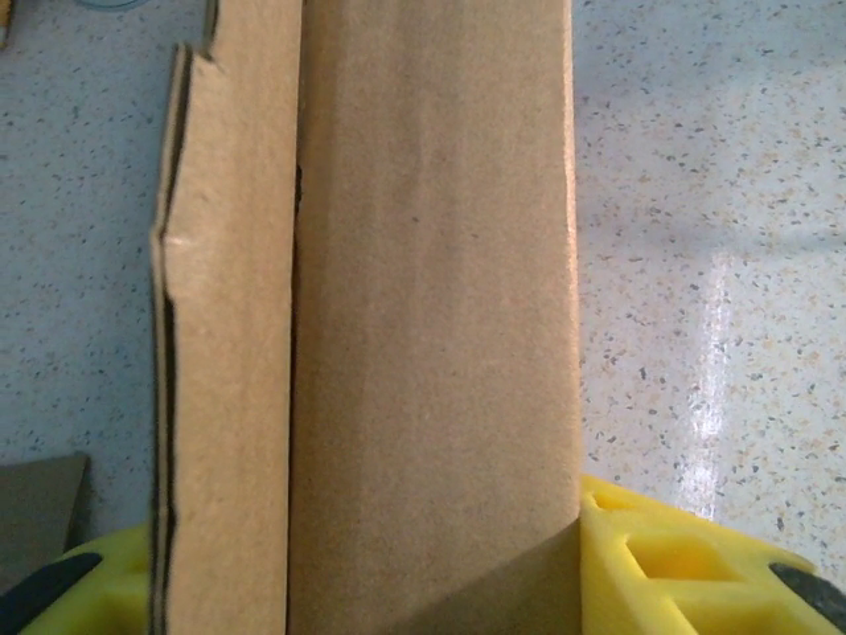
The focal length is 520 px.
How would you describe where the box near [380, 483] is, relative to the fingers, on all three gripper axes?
Approximately 0.7cm to the left, 2.1cm up and 1.6cm back.
